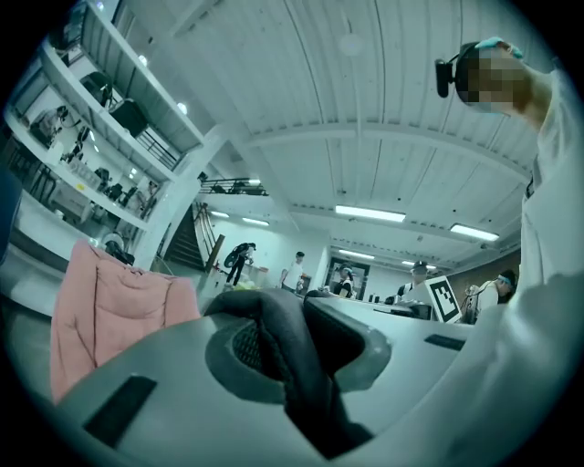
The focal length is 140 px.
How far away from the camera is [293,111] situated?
1430 millimetres

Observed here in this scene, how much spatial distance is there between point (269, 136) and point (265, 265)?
3718 mm

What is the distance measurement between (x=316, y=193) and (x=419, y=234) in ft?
9.059

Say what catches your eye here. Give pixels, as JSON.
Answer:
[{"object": "black strap", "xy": [285, 351]}]

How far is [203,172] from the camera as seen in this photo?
629.1 cm

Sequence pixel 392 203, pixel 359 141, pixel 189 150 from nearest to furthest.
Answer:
1. pixel 189 150
2. pixel 359 141
3. pixel 392 203

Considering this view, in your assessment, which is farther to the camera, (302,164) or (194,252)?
(194,252)

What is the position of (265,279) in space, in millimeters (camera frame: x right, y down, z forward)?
(-885, 1573, 4210)

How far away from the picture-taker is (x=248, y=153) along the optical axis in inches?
81.28

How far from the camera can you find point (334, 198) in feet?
9.222

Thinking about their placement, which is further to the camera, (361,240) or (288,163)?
(361,240)

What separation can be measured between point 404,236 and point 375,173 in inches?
91.28

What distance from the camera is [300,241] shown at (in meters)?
4.466

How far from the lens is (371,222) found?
277.4 centimetres

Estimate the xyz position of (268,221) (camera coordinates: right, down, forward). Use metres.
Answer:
(-0.905, -0.335, 4.922)

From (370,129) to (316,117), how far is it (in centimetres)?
67.7

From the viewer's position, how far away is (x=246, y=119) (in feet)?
5.511

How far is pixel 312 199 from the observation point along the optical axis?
312.3 centimetres
